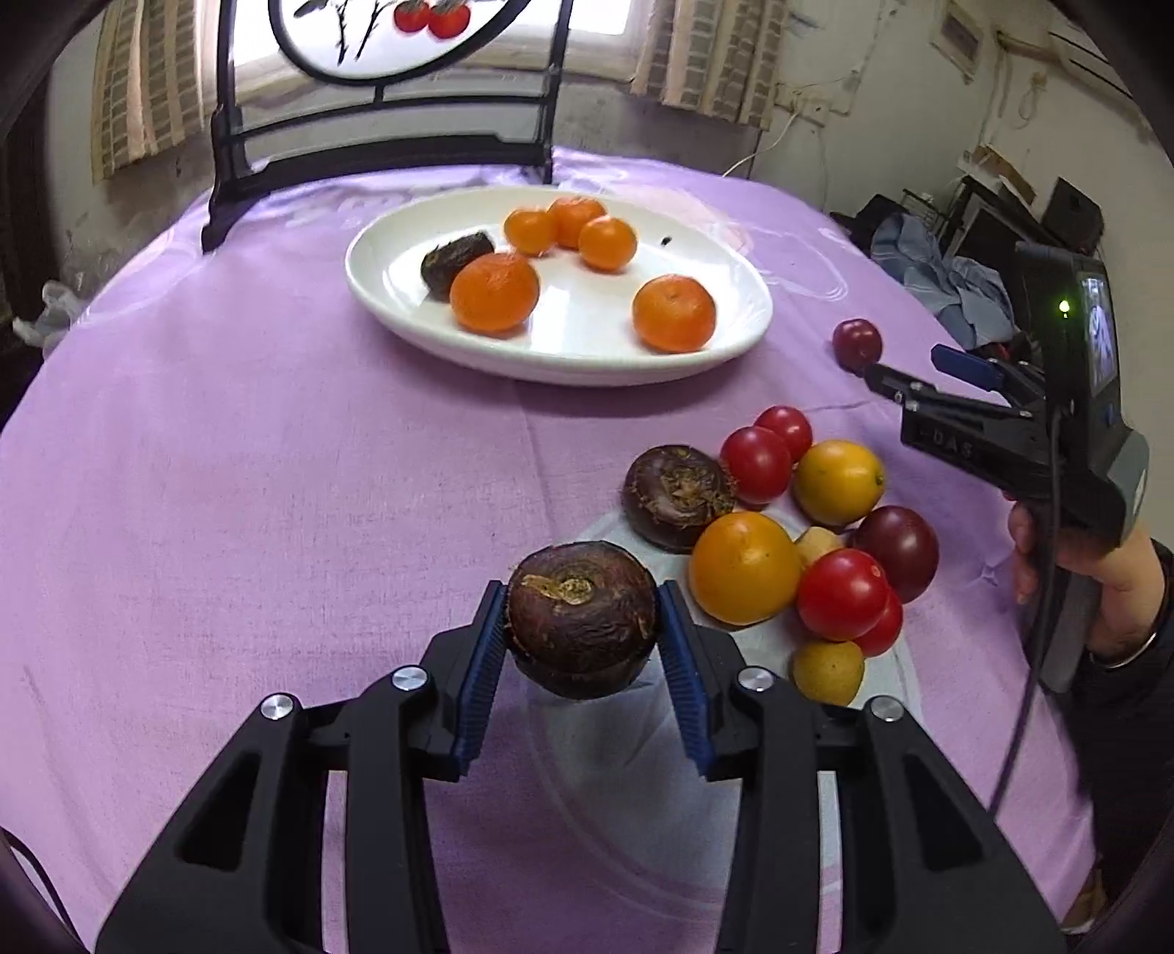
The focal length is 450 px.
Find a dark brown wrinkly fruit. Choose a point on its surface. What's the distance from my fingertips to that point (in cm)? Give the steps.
Where the fingertips would meet: at (579, 601), depth ~ 13.1 cm
Dark brown wrinkly fruit: at (580, 604), depth ~ 10.2 cm
Forward = object depth - fingertip depth = 10.2 - 13.1 = -2.9 cm
Right of the fingertips ~ 0.0 cm
Down from the fingertips ~ -0.7 cm
Distance = sqrt(forward**2 + right**2 + down**2) = sqrt((-2.9)**2 + 0.0**2 + (-0.7)**2) = 3.0 cm
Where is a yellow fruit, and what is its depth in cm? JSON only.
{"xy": [837, 481], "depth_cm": 16.1}
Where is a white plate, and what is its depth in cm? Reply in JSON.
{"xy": [577, 339], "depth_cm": 22.3}
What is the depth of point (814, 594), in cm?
12.0
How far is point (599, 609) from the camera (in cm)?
10.1
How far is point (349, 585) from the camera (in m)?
0.13
